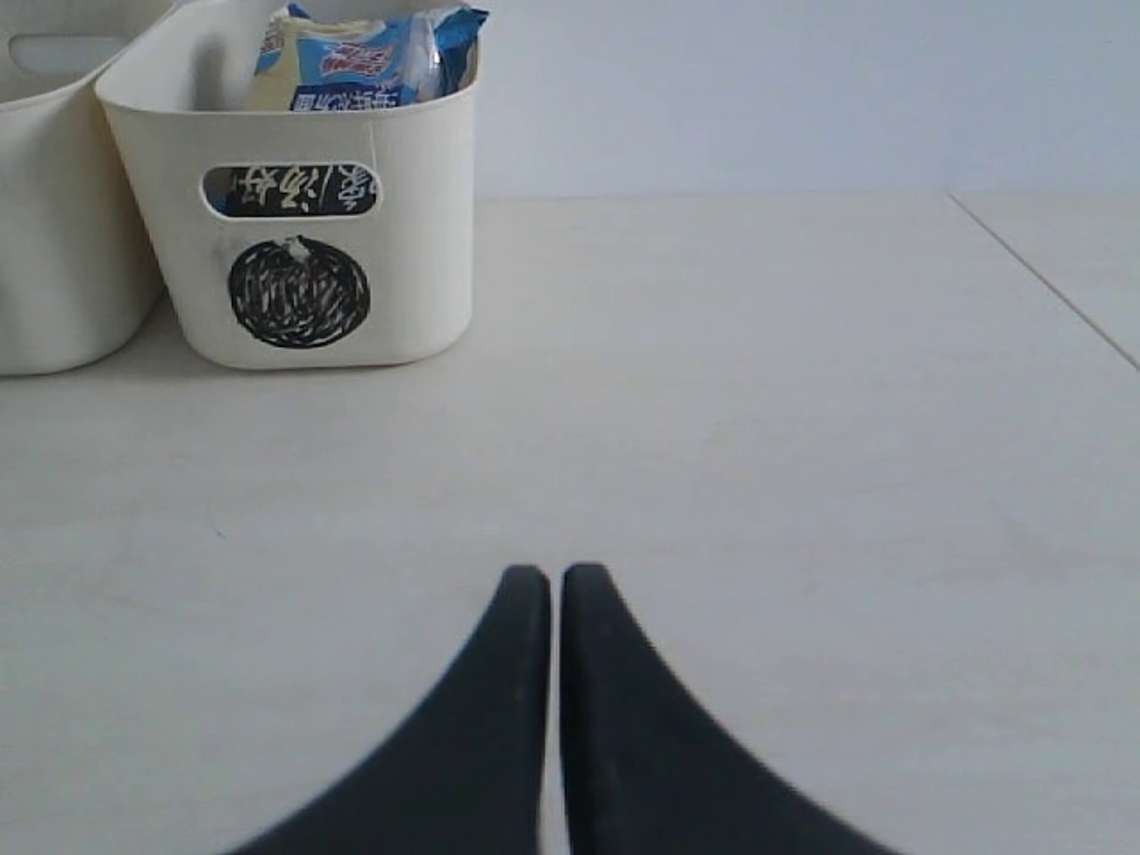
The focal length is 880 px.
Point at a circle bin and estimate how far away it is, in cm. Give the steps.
Position in the image: (369, 285)
Endpoints: (132, 184), (472, 184)
Apparent span = 472 − 132 = 340 px
True span ≈ 15.6 cm
Distance from the camera = focal length × true span / apparent span = 880 × 15.6 / 340 = 40.4 cm
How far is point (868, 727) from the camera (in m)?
0.299
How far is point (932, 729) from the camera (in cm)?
29.8
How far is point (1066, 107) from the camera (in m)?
0.644
